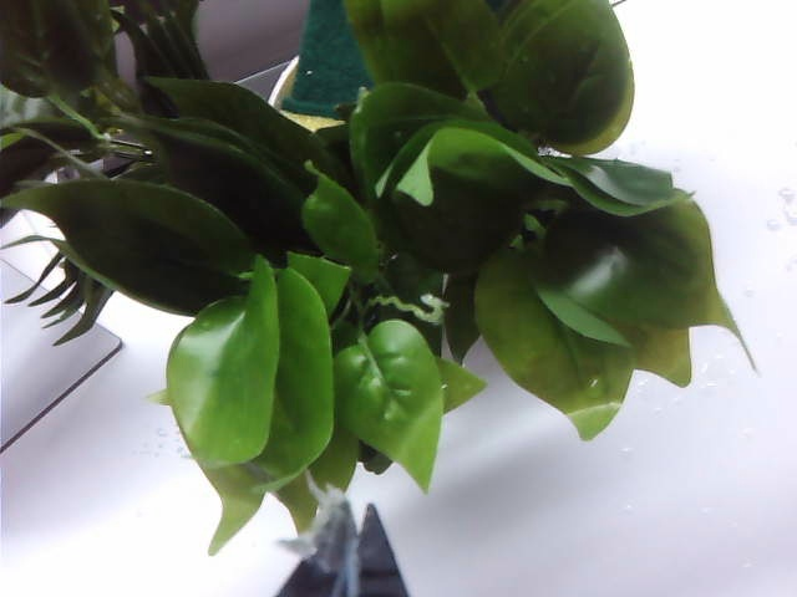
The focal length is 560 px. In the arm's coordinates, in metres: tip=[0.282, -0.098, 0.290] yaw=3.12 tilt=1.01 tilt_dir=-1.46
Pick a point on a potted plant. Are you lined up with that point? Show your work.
Potted plant: at (411, 212)
Spot straight below the gripper: (475, 581)
Error right in the picture ≈ 0.002 m
Error up in the picture ≈ 0.087 m
Picture right, in the arm's axes = (cos(yaw), sin(yaw)) = (cos(3.12), sin(3.12)) = (-1.000, 0.022)
Picture up, in the arm's axes = (-sin(yaw), cos(yaw)) = (-0.022, -1.000)
Move = error right * picture right + error up * picture up = 0.002 * (-1.000, 0.022) + 0.087 * (-0.022, -1.000) = (-0.004, -0.087) m
Target = tip + move = (0.282, -0.098) + (-0.004, -0.087) = (0.278, -0.185) m
Length of the move = sqrt((-0.004)^2 + (-0.087)^2) = 0.087 m
Lined up (within 0.02 m)? 0.087 >= 0.02, so no
